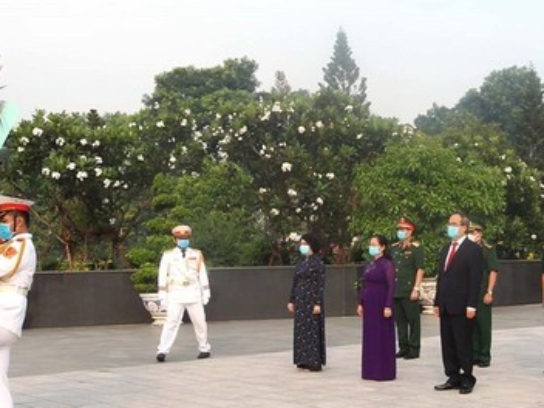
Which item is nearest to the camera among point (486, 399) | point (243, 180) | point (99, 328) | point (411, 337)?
point (486, 399)

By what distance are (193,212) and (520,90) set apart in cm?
5393

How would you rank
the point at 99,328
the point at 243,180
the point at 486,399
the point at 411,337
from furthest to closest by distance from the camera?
the point at 243,180 → the point at 99,328 → the point at 411,337 → the point at 486,399

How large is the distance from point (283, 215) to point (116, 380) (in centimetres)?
1199

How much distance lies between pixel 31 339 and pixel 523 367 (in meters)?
8.53

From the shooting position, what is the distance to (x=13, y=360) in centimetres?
1356

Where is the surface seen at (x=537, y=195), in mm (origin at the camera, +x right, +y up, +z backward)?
(7406, 234, -27988)

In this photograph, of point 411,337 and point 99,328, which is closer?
point 411,337

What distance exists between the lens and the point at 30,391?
33.9 ft

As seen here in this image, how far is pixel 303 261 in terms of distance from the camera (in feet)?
39.1

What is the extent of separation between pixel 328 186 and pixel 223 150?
2.81 metres

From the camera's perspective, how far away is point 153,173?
21760 mm

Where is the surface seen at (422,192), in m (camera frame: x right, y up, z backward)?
(3.16, 0.24, -21.10)

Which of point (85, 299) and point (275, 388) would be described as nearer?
point (275, 388)

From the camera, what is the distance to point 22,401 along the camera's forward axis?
31.7 ft

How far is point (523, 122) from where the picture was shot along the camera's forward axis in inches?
2153

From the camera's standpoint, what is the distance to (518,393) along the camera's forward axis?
32.1ft

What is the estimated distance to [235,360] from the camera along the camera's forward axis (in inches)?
518

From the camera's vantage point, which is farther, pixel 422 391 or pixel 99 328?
pixel 99 328

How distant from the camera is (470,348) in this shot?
9813 millimetres

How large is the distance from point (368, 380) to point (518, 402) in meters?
2.07

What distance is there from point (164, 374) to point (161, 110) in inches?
778

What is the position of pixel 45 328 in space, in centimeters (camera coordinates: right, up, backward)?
(-424, -233, -1936)
